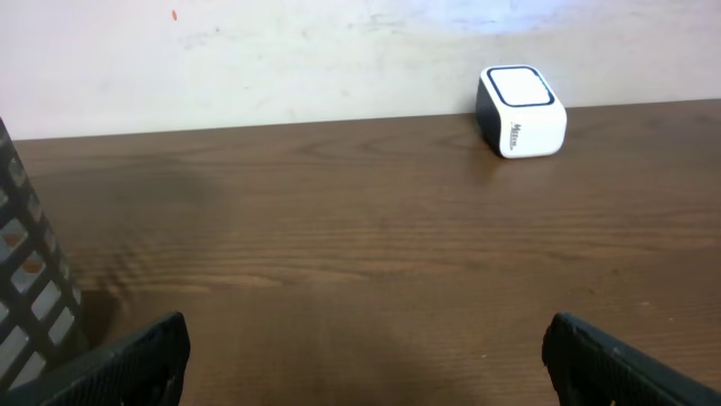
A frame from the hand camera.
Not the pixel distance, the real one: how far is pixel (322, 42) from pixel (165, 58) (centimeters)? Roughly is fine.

About 23 cm.

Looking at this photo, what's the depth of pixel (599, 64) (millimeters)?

Looks like 584 mm.

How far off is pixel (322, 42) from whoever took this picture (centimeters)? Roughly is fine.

I'd estimate 53 cm.

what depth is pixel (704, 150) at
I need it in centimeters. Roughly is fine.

49 cm from the camera.

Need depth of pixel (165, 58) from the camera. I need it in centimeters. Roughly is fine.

Somewhere near 52 cm.

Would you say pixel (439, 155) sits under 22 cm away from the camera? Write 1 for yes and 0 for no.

0

